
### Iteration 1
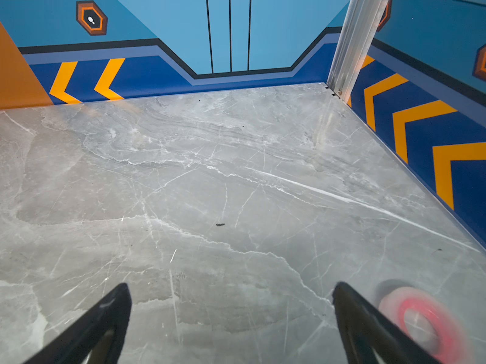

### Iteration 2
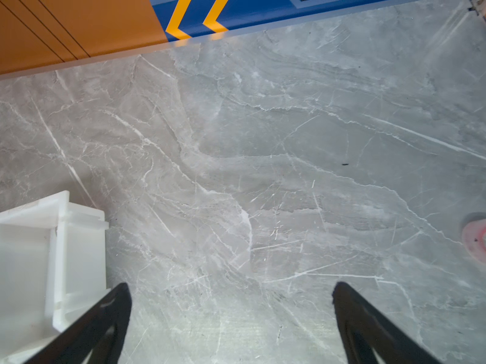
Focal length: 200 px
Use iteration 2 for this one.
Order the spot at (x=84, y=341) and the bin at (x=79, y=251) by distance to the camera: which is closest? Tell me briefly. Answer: The nearer one is the spot at (x=84, y=341).
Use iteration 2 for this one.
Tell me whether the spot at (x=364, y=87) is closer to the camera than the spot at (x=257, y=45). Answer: yes
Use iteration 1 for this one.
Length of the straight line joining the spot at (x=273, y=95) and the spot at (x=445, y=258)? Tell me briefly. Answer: About 12.2 in apart.
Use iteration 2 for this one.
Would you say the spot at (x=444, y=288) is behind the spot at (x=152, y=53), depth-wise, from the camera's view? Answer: no
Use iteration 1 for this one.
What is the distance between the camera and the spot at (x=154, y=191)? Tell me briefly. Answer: Approximately 9.2 in.
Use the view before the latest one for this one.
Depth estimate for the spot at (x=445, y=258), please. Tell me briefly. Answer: 7.6 in.
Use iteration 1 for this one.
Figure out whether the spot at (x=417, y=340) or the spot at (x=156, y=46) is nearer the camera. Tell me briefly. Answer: That's the spot at (x=417, y=340).
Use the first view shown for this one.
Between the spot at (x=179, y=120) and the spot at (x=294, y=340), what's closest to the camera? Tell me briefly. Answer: That would be the spot at (x=294, y=340).
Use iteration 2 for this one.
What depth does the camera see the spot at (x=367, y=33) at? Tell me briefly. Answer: 14.0 in.
